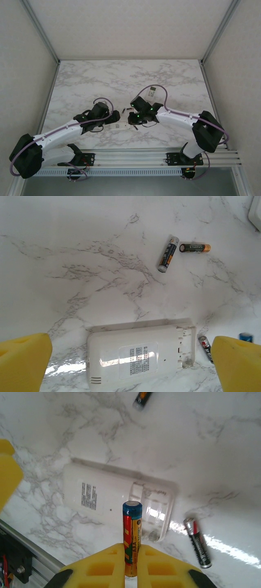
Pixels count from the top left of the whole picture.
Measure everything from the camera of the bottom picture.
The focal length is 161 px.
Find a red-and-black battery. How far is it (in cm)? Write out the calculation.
Location: (197, 542)
Opposite edges: (188, 518), (208, 567)
Apparent size = √((208 − 188)² + (567 − 518)²) = 53 px
True size ≈ 4.3 cm
Depth = focal length × true size / apparent size = 161 × 4.3 / 53 = 13.1 cm
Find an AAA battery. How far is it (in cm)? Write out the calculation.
Location: (132, 535)
Opposite edges: (132, 500), (132, 577)
Apparent size = 577 − 500 = 77 px
True size ≈ 4.3 cm
Depth = focal length × true size / apparent size = 161 × 4.3 / 77 = 9.0 cm
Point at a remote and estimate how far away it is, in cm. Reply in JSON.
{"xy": [102, 494], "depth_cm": 15.8}
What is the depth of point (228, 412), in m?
0.114
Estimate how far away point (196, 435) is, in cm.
12.6
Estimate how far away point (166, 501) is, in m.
0.141
